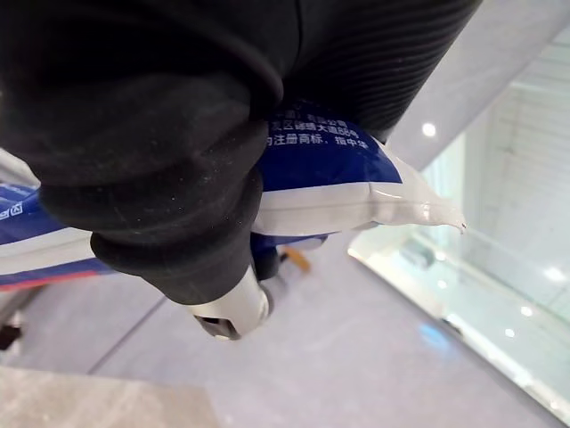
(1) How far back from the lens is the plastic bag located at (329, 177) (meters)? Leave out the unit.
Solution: 0.082
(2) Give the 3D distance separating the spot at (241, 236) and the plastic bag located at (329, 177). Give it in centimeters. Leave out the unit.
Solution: 3.3
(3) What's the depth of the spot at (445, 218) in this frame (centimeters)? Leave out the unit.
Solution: 9.2
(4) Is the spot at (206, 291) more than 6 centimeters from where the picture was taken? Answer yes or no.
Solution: Yes
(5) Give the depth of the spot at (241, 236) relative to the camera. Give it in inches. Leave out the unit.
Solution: 2.7
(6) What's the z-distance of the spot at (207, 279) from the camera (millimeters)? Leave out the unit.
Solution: 72
